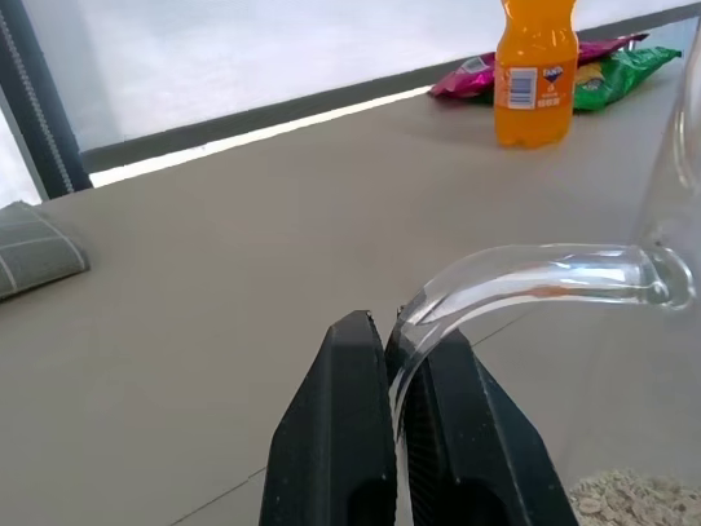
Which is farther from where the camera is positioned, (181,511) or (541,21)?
(541,21)

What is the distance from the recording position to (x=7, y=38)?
1.696 feet

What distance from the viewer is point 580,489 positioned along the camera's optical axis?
5.51 inches

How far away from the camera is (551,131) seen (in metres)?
0.432

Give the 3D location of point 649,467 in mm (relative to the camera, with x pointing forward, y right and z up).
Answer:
(145, 85, -58)

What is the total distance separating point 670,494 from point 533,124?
34.9 centimetres

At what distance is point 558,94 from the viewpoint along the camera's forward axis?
1.366ft

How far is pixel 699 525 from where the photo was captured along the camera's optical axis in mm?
127

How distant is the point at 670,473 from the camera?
0.142 metres

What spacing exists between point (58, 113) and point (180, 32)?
179 mm

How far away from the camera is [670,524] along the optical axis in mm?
128

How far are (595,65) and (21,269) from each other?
539mm

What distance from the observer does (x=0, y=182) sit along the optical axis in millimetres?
564

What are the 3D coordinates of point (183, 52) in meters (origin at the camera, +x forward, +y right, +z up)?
(0.641, -0.212, 0.266)

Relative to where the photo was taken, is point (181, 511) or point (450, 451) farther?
point (181, 511)

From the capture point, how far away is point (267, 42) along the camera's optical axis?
2.301 ft

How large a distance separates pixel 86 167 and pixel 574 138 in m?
0.543

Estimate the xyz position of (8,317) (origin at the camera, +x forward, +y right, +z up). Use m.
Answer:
(0.281, -0.196, -0.031)

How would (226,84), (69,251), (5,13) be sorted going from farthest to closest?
(226,84) > (5,13) > (69,251)

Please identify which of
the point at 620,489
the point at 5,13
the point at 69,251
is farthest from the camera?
the point at 5,13

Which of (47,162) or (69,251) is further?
(47,162)

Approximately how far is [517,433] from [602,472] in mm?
100

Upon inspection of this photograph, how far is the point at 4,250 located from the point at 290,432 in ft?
1.026
